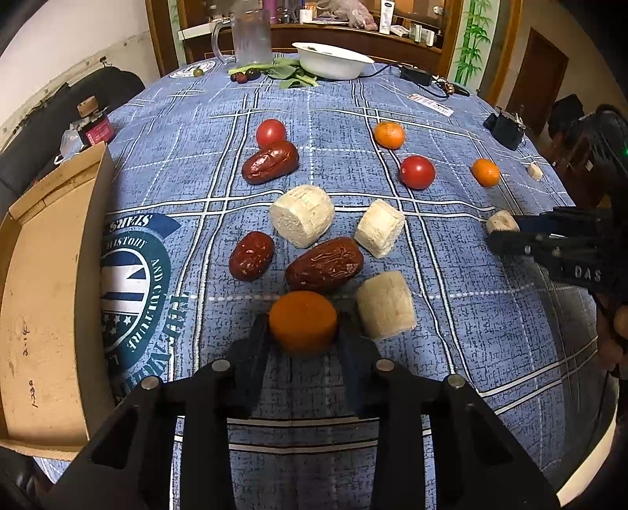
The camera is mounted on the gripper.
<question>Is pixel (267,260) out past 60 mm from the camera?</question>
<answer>Yep.</answer>
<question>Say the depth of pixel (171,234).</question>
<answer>16.0 cm.</answer>
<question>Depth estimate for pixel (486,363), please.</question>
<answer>10.8 cm.</answer>
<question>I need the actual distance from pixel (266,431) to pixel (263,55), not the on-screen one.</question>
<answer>56.4 cm.</answer>
